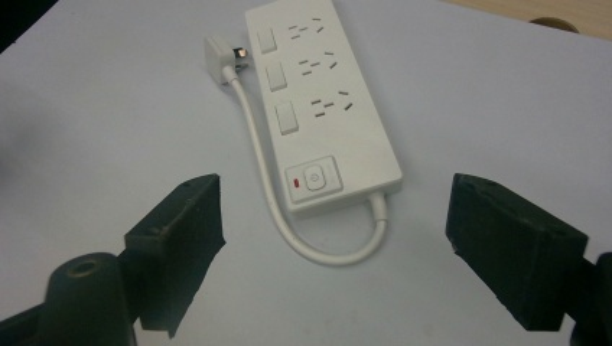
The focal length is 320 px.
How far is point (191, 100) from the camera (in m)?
0.311
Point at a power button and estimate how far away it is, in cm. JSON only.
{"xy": [313, 172], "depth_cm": 22.8}
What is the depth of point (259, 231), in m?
0.247
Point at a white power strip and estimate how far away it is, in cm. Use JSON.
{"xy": [337, 162], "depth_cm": 23.0}
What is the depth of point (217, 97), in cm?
30.6
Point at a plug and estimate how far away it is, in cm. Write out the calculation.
Position in the image: (224, 56)
Opposite edges: (226, 42), (226, 82)
Apparent size = 82 − 42 = 40 px
Actual size ≈ 3.7 cm
Depth = focal length × actual size ÷ apparent size = 320 × 3.7 ÷ 40 = 29.6 cm
